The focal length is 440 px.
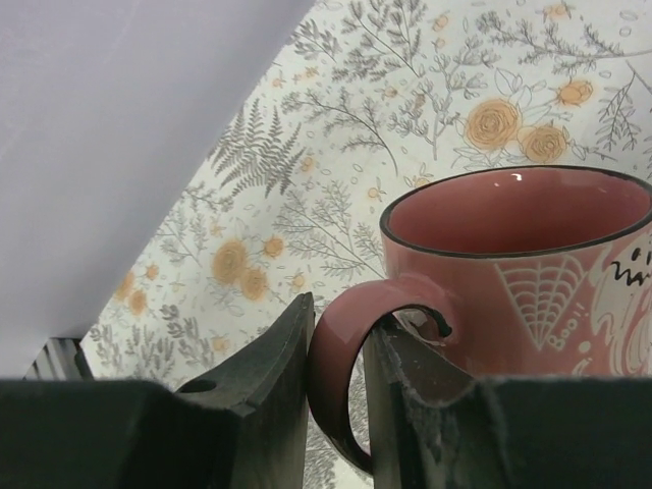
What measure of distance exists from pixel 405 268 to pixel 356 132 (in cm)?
26.8

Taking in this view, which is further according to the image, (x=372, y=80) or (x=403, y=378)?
(x=372, y=80)

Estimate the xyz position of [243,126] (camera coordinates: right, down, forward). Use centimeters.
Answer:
(-8.5, -12.3, 46.4)

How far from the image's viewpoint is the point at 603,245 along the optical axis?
0.107m

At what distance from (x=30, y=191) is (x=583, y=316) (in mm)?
504

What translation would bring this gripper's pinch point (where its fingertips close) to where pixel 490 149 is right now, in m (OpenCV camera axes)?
(0.114, -0.088, 0.164)

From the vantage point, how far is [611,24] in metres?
0.286

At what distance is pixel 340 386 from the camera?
11.2 centimetres

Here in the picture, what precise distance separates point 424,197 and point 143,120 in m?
0.398

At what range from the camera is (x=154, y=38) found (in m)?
0.432

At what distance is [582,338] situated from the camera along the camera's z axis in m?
0.117

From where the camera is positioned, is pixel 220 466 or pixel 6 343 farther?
pixel 6 343

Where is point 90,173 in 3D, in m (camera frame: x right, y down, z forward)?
(-0.251, -0.075, 0.477)

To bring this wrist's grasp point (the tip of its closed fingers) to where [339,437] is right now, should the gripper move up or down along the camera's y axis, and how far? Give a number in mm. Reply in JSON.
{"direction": "down", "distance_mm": 31}

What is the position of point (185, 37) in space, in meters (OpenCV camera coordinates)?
(-0.141, -0.209, 0.449)

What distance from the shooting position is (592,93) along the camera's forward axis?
284 millimetres

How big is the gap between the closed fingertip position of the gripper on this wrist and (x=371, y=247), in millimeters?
203

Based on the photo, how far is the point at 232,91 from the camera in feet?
1.612

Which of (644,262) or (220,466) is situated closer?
(220,466)

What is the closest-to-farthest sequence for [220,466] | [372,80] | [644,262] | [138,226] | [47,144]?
[220,466] < [644,262] < [372,80] < [47,144] < [138,226]

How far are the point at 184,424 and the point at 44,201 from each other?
0.508 meters

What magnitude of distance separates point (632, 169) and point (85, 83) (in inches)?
17.98

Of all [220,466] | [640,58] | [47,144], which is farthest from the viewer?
[47,144]

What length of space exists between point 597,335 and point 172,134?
483 millimetres

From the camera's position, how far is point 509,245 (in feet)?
0.556

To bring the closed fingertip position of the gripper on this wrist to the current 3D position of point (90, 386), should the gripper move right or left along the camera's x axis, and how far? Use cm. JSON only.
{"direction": "left", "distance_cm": 2.3}

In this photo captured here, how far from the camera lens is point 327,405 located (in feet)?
0.373
